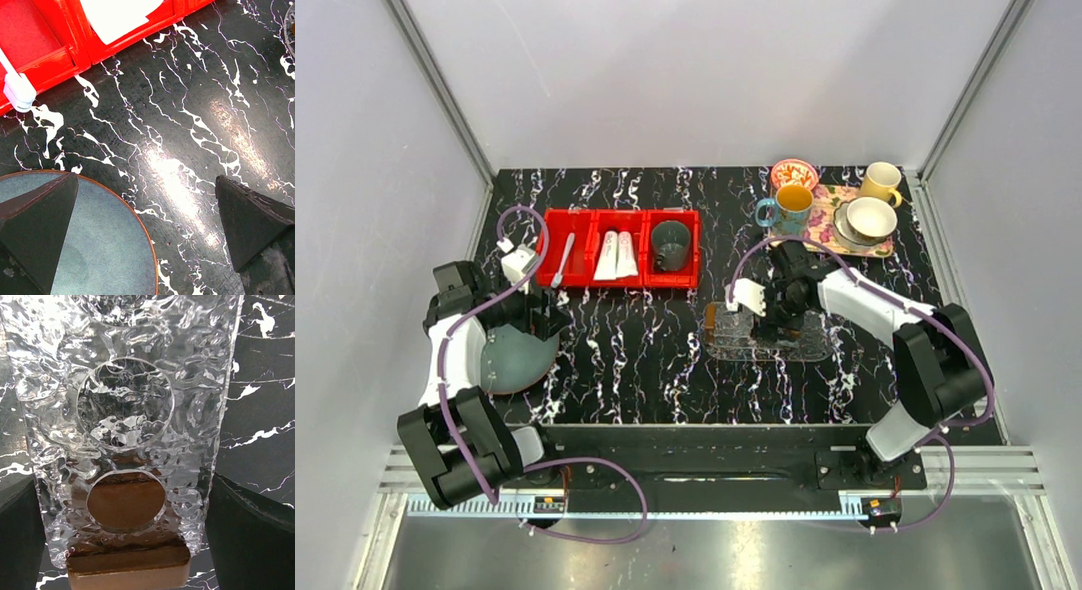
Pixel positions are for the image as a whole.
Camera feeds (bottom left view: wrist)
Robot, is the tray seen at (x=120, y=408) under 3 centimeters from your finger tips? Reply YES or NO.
NO
